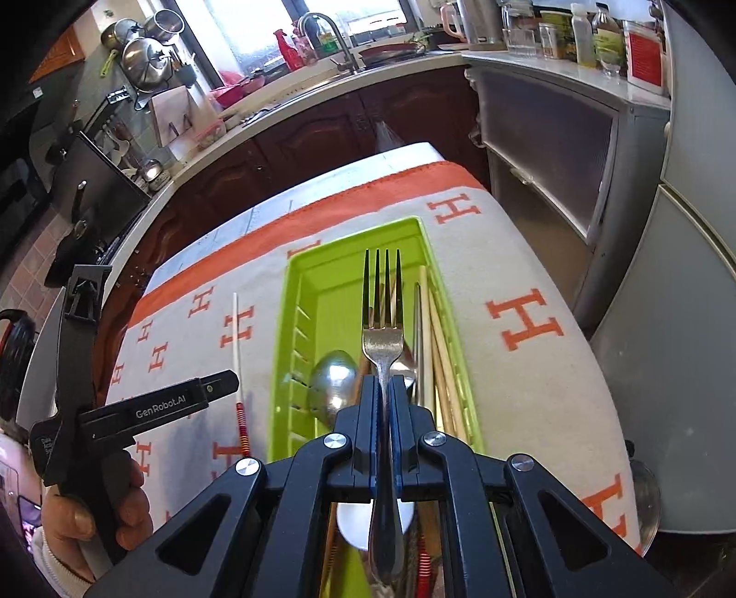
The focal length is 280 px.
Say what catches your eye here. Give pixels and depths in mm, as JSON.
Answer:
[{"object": "fork", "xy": [382, 331], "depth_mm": 143}, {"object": "tray", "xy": [321, 272], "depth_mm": 247}]

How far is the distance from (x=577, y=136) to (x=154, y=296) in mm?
886

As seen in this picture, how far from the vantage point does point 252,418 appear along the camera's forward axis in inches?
8.32

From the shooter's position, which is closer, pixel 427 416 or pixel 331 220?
pixel 427 416

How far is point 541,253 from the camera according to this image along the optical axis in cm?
73.7

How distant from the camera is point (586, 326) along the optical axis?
0.64 m

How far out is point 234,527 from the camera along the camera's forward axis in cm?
4.2

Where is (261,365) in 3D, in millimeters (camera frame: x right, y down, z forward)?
(-109, 46, 241)

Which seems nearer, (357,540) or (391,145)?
(357,540)

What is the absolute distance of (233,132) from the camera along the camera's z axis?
2.552ft

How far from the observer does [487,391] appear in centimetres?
16.9

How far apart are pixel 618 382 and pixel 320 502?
72.2 cm

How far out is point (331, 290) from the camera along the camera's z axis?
25.9 cm

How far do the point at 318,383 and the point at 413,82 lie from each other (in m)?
0.91

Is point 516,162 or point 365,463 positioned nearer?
point 365,463

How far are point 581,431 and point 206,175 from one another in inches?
44.65

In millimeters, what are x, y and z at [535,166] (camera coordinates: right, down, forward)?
(390, -377, 560)

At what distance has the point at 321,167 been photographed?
2.793ft
